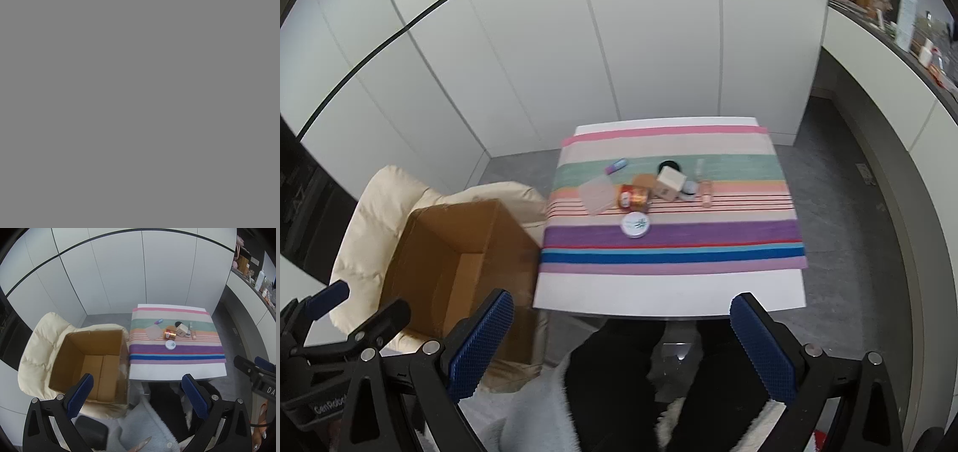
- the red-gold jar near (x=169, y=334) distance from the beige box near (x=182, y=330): 0.079 m
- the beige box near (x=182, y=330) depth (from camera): 0.532 m
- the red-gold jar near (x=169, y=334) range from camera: 0.529 m
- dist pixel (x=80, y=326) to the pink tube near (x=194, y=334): 1.377 m
